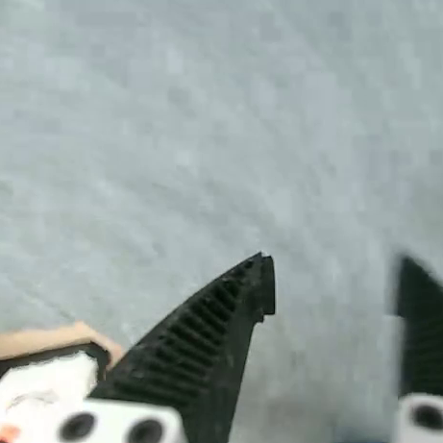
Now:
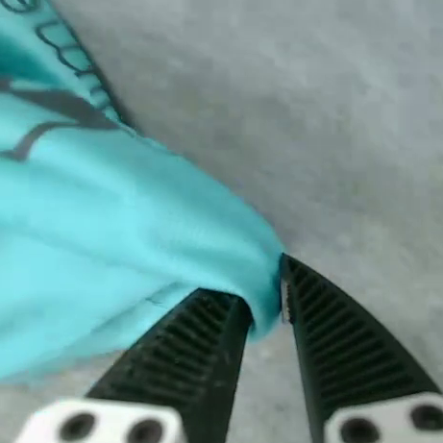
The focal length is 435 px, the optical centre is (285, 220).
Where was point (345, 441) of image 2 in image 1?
on the gripper
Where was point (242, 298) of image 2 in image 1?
moved
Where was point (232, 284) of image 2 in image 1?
moved
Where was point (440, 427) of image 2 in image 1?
on the gripper
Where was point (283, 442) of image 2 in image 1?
[386, 209]
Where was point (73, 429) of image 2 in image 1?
on the gripper
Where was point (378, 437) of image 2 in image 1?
on the gripper
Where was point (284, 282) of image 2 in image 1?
moved
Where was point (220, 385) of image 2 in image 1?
on the gripper
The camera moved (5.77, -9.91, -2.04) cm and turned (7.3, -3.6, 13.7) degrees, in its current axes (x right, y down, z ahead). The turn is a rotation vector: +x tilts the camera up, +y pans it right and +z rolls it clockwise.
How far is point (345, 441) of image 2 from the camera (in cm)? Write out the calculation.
In image 1: it moves with the camera, so can't triangulate
Depth: about 7.4 cm
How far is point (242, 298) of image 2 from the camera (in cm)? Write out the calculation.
In image 1: it moved, so can't triangulate
Depth: about 12.0 cm
